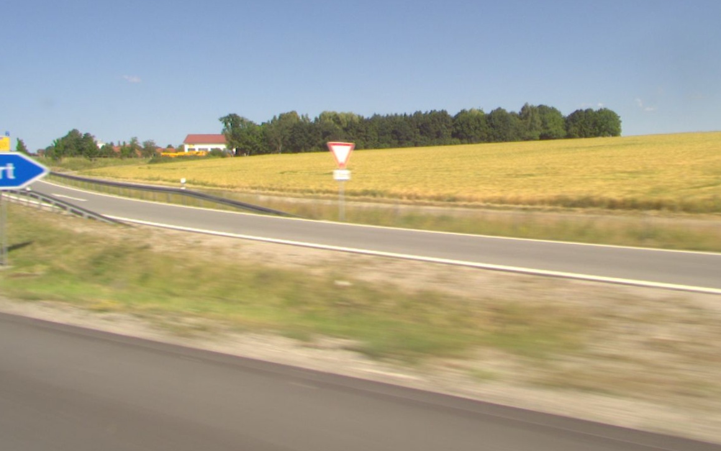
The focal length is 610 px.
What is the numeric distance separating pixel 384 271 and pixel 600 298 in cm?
386

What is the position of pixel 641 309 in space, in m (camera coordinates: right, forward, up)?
(3.41, 7.14, -0.98)

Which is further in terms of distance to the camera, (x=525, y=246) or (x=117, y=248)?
(x=117, y=248)

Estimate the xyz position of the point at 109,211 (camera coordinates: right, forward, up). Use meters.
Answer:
(-9.83, 25.33, 0.57)

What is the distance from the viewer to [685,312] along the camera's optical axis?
674cm

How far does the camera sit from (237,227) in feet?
62.5

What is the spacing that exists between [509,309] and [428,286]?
180 cm

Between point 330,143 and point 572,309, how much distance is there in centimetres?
1767

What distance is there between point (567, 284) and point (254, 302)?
508 cm

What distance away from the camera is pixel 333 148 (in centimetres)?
2458

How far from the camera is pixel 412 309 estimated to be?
874cm

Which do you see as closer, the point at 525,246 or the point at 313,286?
the point at 313,286

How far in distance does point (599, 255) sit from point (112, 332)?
918 cm

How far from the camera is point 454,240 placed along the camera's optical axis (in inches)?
624

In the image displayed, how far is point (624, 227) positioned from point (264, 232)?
12.5 m

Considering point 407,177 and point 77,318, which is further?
point 407,177

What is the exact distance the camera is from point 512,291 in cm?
850

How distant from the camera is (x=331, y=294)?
396 inches

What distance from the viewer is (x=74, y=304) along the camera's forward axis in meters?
9.36

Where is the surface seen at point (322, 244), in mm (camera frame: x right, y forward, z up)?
(-837, 14235, -409)

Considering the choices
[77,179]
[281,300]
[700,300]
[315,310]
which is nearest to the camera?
[700,300]

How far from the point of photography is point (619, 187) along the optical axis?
37533 mm

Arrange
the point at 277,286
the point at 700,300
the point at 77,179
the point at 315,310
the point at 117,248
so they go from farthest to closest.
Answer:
the point at 77,179, the point at 117,248, the point at 277,286, the point at 315,310, the point at 700,300
